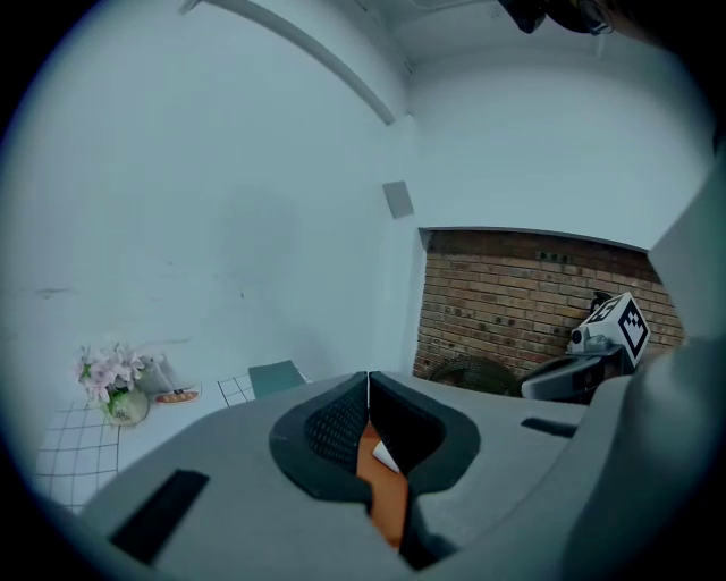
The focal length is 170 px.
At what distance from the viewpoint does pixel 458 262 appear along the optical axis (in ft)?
3.337

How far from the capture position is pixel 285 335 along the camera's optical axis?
23.23 inches

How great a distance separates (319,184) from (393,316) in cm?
83.2

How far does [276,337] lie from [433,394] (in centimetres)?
61.4

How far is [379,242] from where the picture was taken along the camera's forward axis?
95.8 centimetres

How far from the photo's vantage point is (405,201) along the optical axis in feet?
3.018

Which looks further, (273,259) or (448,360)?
(448,360)

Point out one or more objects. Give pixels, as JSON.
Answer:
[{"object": "orange box", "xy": [385, 500]}]

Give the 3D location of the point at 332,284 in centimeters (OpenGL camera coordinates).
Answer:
(-13.6, 2.4, -73.9)

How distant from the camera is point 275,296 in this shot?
0.545 metres

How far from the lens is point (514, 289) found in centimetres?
81.6

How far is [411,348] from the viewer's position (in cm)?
117.8

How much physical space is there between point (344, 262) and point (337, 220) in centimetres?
19.0

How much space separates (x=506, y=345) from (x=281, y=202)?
4.430 ft

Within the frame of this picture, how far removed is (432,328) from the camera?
44.96 inches

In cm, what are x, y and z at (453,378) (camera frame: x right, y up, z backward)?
(57.1, -57.0, -95.8)

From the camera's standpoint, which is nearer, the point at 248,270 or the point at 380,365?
the point at 248,270
